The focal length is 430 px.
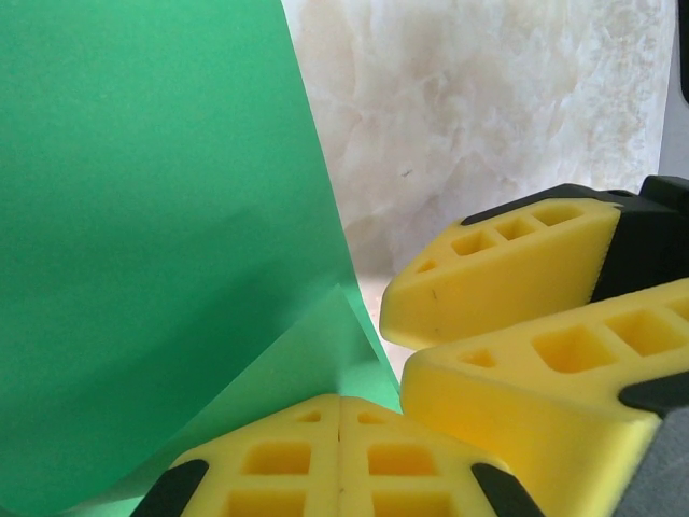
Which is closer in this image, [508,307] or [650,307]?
[650,307]

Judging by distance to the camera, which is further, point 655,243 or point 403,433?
point 655,243

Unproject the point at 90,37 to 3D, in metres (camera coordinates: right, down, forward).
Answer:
(-0.042, -0.039, 0.072)

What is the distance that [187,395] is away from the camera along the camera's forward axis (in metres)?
0.092

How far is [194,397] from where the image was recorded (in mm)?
93

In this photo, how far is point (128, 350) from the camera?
0.085 meters

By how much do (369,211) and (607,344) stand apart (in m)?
0.078

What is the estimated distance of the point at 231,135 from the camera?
0.094m

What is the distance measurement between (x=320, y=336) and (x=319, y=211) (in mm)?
37

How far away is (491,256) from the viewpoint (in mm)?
99

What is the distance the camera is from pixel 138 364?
0.281 feet

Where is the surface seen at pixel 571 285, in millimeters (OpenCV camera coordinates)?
(58, 6, 105)

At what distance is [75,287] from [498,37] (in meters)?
0.180

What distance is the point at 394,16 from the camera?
12.8 cm

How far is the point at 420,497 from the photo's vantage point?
0.188 feet

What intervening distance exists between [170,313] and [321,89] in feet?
0.225

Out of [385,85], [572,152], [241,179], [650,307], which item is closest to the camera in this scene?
[650,307]
